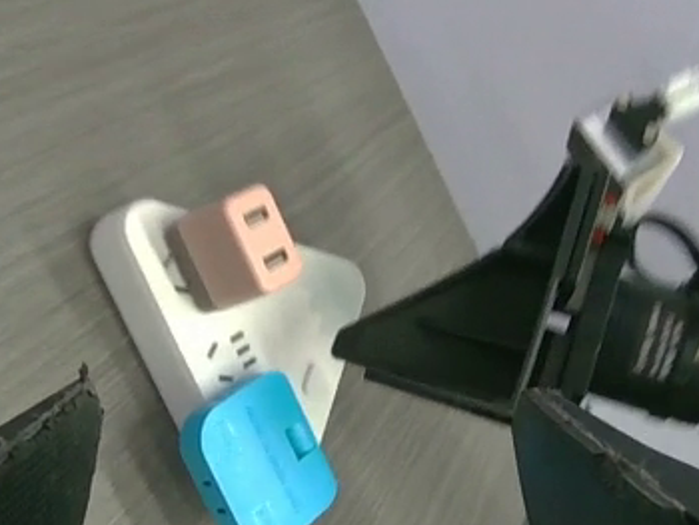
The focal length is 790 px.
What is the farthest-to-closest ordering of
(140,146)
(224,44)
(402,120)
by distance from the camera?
(402,120)
(224,44)
(140,146)

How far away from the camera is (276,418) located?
0.320 meters

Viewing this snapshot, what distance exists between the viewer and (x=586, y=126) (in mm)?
356

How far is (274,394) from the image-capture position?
32.3 cm

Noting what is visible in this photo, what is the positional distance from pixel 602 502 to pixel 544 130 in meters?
0.563

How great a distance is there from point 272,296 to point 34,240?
10.4cm

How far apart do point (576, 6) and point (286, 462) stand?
431 millimetres

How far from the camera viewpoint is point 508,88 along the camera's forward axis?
0.636 meters

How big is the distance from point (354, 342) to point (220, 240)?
0.068 metres

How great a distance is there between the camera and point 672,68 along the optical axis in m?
0.581

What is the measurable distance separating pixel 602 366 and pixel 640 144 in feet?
0.331

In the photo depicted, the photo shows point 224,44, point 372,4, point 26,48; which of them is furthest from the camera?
point 372,4

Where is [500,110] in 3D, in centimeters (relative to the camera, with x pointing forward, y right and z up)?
(64.4, 12.2, 12.2)

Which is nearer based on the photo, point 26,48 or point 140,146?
point 26,48

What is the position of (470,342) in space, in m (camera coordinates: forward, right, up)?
(0.310, 0.048, -0.032)

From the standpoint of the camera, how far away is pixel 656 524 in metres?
0.089

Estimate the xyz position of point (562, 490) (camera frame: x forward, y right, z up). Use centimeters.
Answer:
(12.2, 3.3, -3.6)

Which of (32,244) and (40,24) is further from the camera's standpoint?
(40,24)

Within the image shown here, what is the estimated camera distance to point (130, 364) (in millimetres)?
329

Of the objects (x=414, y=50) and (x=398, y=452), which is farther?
(x=414, y=50)

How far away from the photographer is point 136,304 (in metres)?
0.320

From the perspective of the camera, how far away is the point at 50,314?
0.305 metres

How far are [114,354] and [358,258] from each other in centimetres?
20.6
